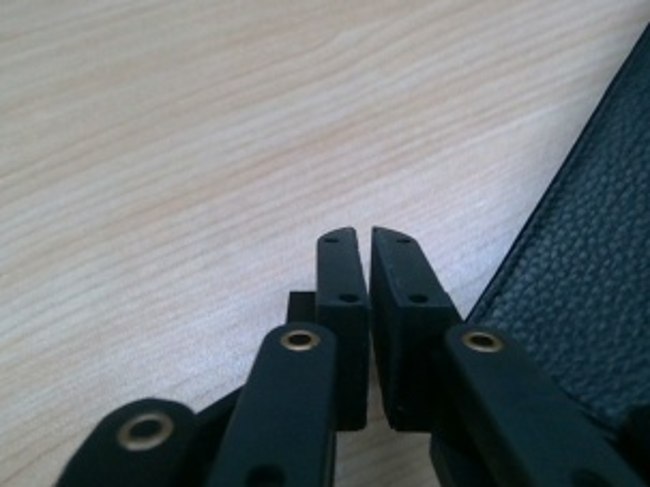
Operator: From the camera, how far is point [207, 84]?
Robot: About 7.1in.
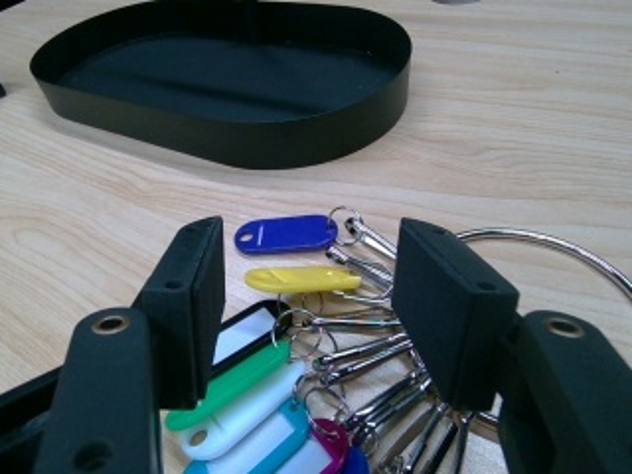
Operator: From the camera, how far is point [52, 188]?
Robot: About 9.5in.
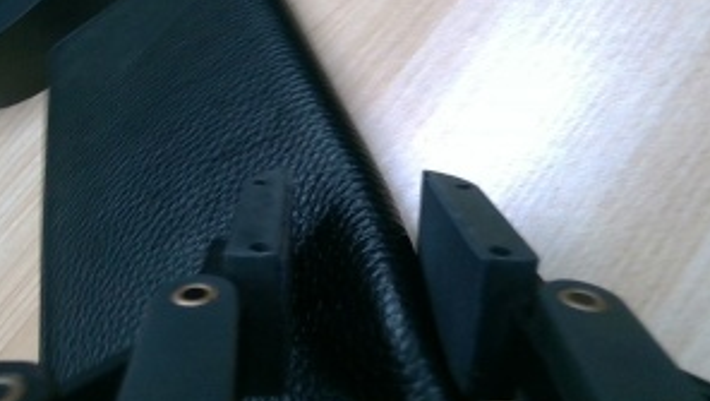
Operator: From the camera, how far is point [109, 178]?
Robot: About 5.7in.
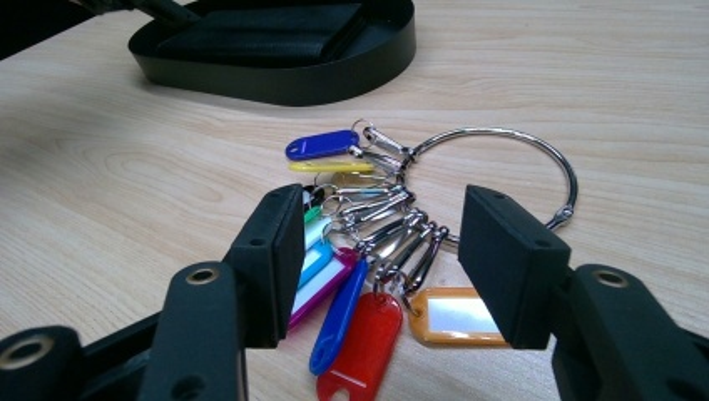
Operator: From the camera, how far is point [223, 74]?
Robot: About 11.1in.
